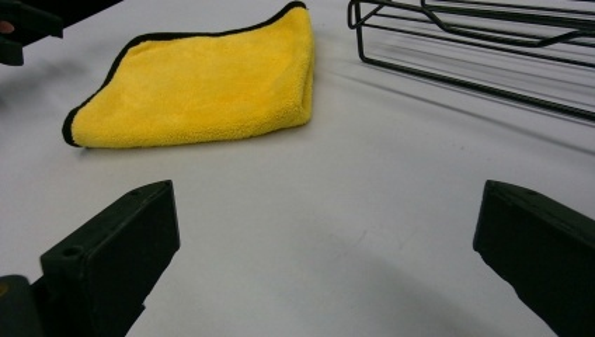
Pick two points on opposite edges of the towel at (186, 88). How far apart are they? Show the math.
True span: about 21.0 cm
Edge pixels: (69, 114), (313, 60)
Span in pixels = sqrt((313 - 69)^2 + (114 - 60)^2) = 250 px
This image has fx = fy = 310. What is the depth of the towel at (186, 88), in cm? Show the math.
Distance = focal length * true span / span in pixels = 310 * 21.0 / 250 = 26.0 cm
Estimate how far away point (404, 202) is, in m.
0.165
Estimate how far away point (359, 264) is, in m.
0.147
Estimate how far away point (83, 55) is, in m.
0.410
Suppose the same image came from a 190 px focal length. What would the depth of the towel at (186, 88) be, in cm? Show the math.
Distance = focal length * true span / span in pixels = 190 * 21.0 / 250 = 16.0 cm
